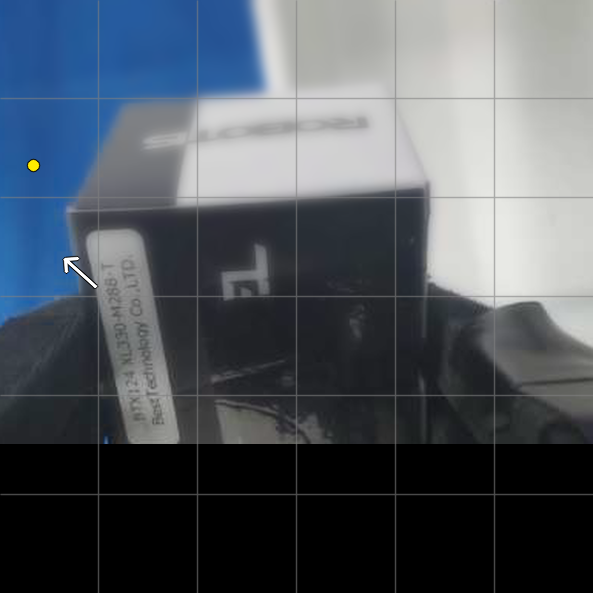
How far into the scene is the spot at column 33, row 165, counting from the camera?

approx. 17.4 inches

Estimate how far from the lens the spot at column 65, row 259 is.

approx. 17.6 inches

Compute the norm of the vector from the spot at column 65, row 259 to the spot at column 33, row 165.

approx. 1.7 inches

